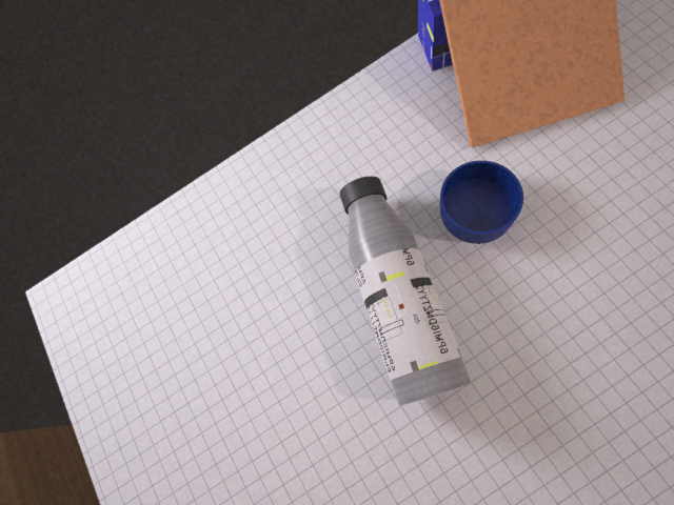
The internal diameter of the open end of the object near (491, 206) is 5 centimeters.
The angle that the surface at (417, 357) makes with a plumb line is 83 deg.
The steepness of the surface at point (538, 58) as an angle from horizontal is 37 deg.
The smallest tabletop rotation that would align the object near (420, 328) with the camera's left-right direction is 73 deg.
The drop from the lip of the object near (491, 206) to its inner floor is 2 centimeters.
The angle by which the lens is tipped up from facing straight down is 20 deg.
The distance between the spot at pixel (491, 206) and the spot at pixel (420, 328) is 11 centimeters.
